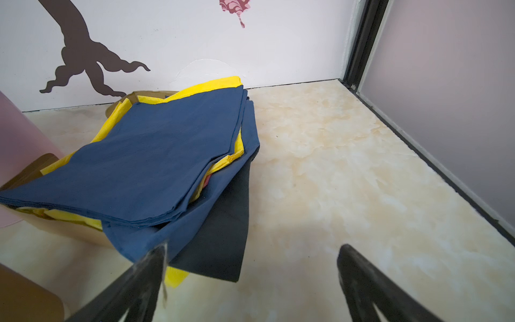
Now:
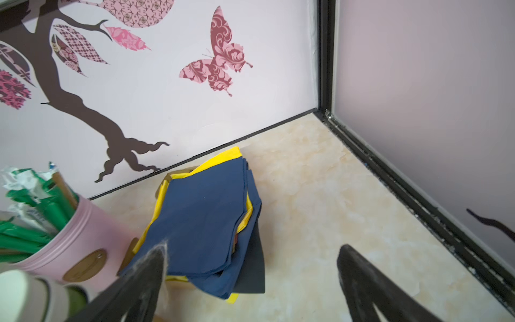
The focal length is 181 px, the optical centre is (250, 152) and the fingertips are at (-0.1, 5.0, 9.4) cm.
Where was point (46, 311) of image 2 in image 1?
out of view
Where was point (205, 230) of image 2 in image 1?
[161, 165]
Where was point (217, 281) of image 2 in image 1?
[151, 238]
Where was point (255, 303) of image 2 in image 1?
[215, 295]
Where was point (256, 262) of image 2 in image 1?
[234, 225]
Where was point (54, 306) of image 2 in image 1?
out of view
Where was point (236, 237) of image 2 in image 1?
[208, 177]
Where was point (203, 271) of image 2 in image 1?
[135, 218]
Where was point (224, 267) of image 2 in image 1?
[170, 217]
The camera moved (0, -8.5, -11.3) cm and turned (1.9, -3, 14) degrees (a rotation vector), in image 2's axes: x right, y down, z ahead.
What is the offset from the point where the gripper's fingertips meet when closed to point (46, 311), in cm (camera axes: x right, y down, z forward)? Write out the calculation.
Match in image 1: out of view, so can't triangulate
Depth ≈ 12.7 cm
Right of the camera ≈ -14.3 cm
Down from the camera ≈ 10.5 cm
From the fingertips = (right, down, depth) − fingertips = (-14.3, 10.5, 12.7) − (-0.1, 5.0, 9.4) = (-14.2, 5.5, 3.3) cm
Between the fingers? no
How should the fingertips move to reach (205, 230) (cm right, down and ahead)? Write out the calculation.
Match in image 1: (161, 165)
Lens distortion: small, but non-square pixels can throw off triangulation
Depth ≈ 30.8 cm
Right of the camera ≈ -7.7 cm
Down from the camera ≈ 12.3 cm
From the fingertips = (right, down, depth) − fingertips = (-7.7, 12.3, 30.8) − (-0.1, 5.0, 9.4) = (-7.6, 7.3, 21.4) cm
Between the fingers? no
